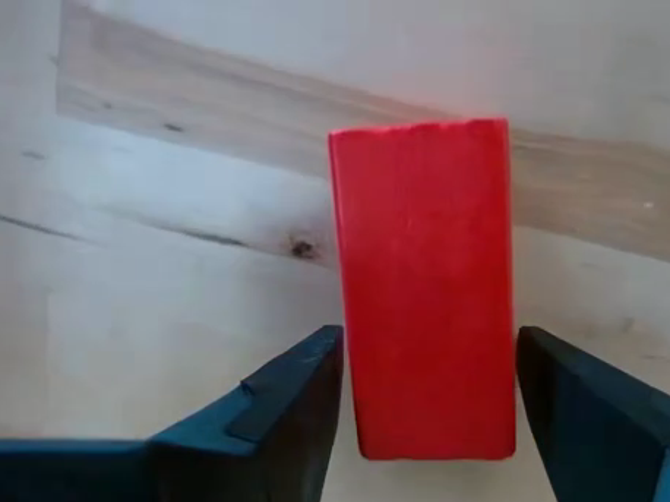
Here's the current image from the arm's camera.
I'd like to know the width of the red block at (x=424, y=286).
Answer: 3.0 centimeters
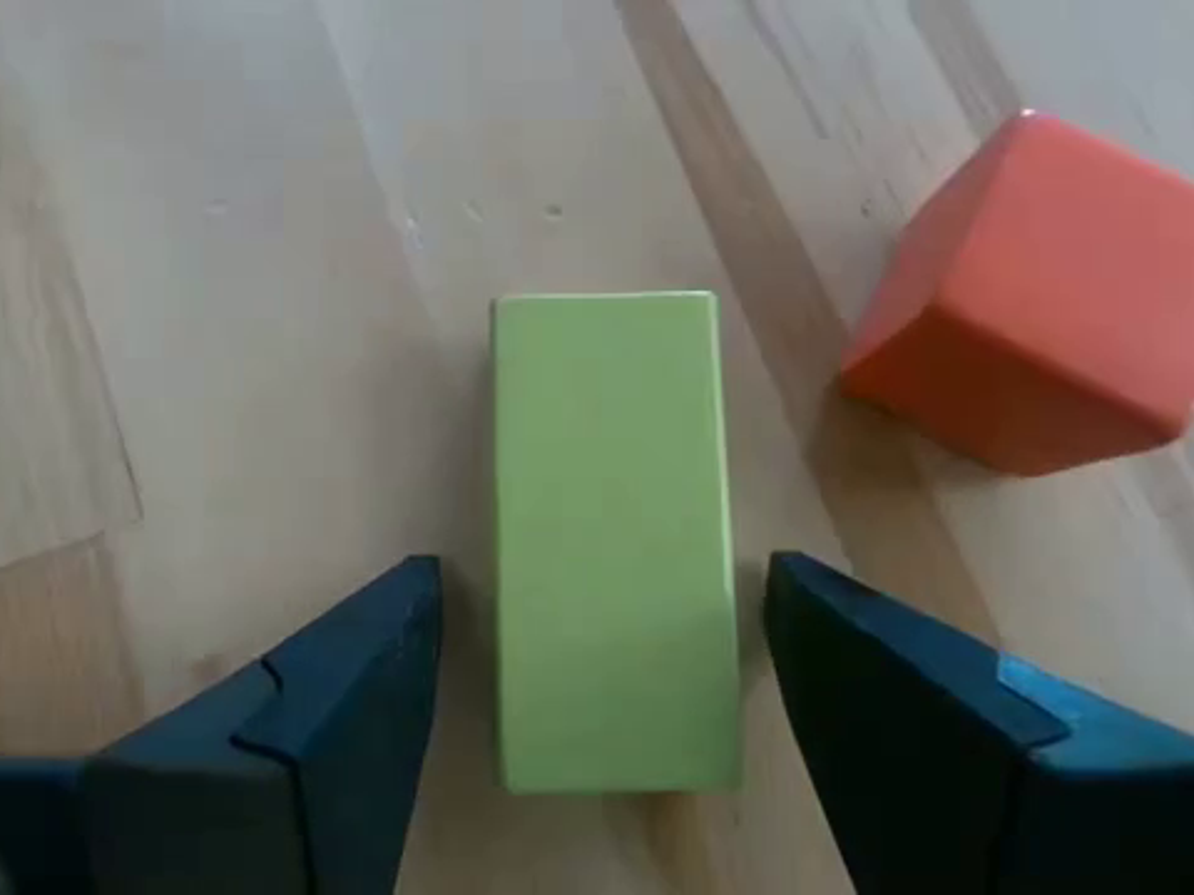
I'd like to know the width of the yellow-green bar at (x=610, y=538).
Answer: 2.6 centimeters
